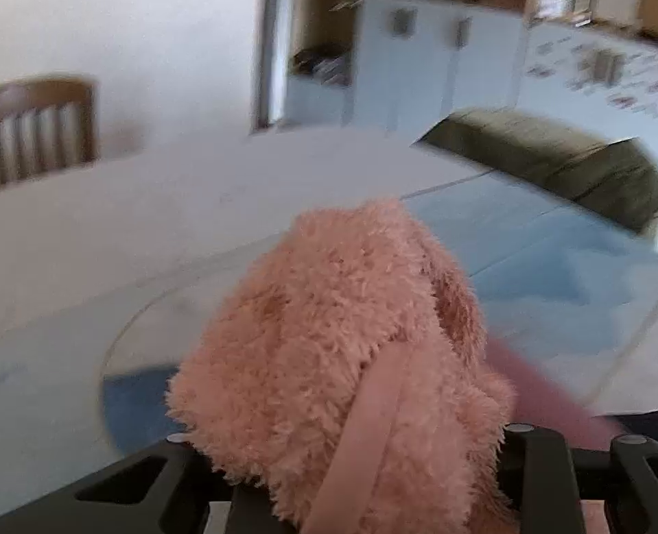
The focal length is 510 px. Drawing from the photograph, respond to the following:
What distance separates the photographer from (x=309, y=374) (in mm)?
76

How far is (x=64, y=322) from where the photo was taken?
0.33 m

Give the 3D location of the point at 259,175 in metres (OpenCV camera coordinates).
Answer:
(-0.082, -0.105, 0.587)

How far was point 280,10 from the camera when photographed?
2917 mm

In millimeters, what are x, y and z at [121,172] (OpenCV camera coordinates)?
(-253, -113, 578)

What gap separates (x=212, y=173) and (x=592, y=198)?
55.3 centimetres

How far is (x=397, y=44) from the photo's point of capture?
2423mm

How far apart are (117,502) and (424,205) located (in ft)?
1.64

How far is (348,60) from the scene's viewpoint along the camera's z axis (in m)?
2.83

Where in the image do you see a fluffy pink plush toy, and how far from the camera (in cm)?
[343,367], 7.6 cm

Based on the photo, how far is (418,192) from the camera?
579mm

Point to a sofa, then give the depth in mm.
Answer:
[554,161], 772 mm

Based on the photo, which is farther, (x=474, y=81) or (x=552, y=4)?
(x=474, y=81)

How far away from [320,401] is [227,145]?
643 millimetres

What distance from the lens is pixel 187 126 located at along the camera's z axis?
140.7 cm

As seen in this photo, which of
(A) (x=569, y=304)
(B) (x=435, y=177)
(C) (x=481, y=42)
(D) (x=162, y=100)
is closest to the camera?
(A) (x=569, y=304)

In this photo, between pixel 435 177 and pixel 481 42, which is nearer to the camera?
pixel 435 177

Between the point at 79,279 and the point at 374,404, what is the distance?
37.4 cm

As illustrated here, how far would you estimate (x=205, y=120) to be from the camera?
1.44m
